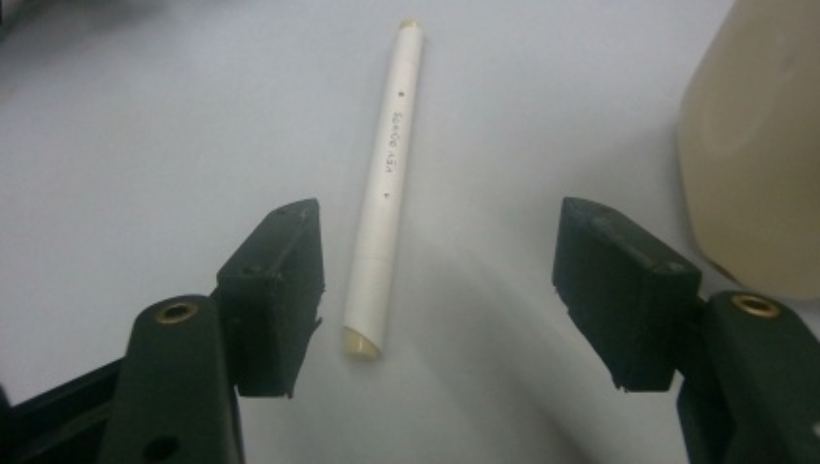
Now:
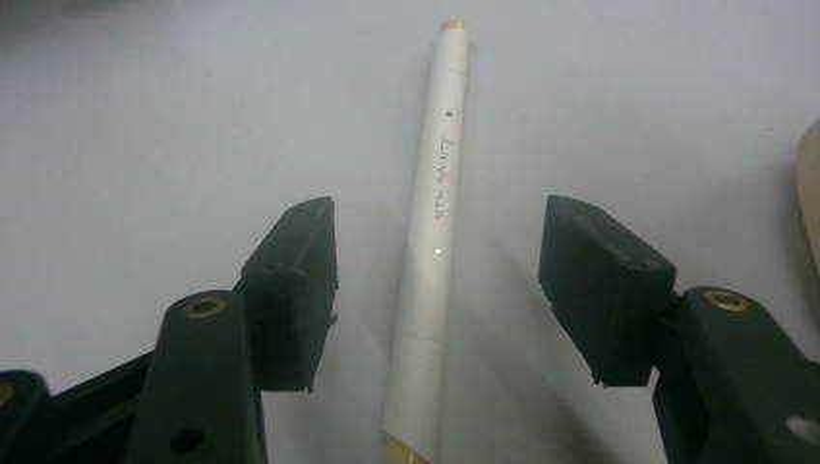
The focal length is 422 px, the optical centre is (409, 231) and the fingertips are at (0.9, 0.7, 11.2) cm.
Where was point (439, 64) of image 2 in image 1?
[396, 56]
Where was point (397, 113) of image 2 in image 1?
[363, 100]
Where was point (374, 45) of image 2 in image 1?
[346, 45]
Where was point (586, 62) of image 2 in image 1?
[522, 50]
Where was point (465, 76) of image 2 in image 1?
[418, 65]
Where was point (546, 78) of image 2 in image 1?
[487, 65]
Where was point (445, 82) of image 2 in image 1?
[400, 70]
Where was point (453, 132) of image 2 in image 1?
[404, 111]
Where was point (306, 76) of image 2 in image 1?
[289, 73]
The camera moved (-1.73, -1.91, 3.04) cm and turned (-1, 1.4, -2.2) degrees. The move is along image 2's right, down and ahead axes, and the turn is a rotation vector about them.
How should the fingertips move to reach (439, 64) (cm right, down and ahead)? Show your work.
Same point in image 1: (396, 56)
Lens distortion: small
Without the rotation = (396, 56) rotated by (1, -1.4, 2.2) degrees = (392, 47)
Shift in x = 392 − 439 = -47 px
Pixels from centre = 392 − 409 = -17 px
Depth = (focal length × move right − pixels from centre × move ahead) ÷ shift = (422 × (-1.73) − (-17) × 3.04) ÷ (-47) = (-730.06 − (-51.68)) ÷ (-47) = -678.38 ÷ (-47) = 14.4 cm
Right of the camera = (x − centre x) × depth ÷ focal length = (439 − 409) × 14.4 ÷ 422 = 1.0 cm
Down from the camera = (y − centre y) × depth ÷ focal length = (64 − 231) × 14.4 ÷ 422 = -5.7 cm
Offset = (right, down, depth) − fingertips = (1.0, -5.7, 14.4) − (0.9, 0.7, 11.2) = (0.1, -6.4, 3.2) cm
Between the fingers? no
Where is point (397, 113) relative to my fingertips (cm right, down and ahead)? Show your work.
Same point in image 1: (363, 100)
Lens distortion: small
Without the rotation = (363, 100) rotated by (1, -1.4, 2.2) degrees = (358, 90)
Shift in x = 358 − 397 = -39 px
Pixels from centre = 358 − 409 = -51 px
Depth = (focal length × move right − pixels from centre × move ahead) ÷ shift = (422 × (-1.73) − (-51) × 3.04) ÷ (-39) = (-730.06 − (-155.04)) ÷ (-39) = -575.02 ÷ (-39) = 14.7 cm
Right of the camera = (x − centre x) × depth ÷ focal length = (397 − 409) × 14.7 ÷ 422 = -0.4 cm
Down from the camera = (y − centre y) × depth ÷ focal length = (113 − 231) × 14.7 ÷ 422 = -4.1 cm
Offset = (right, down, depth) − fingertips = (-0.4, -4.1, 14.7) − (0.9, 0.7, 11.2) = (-1.3, -4.8, 3.5) cm
Between the fingers? no
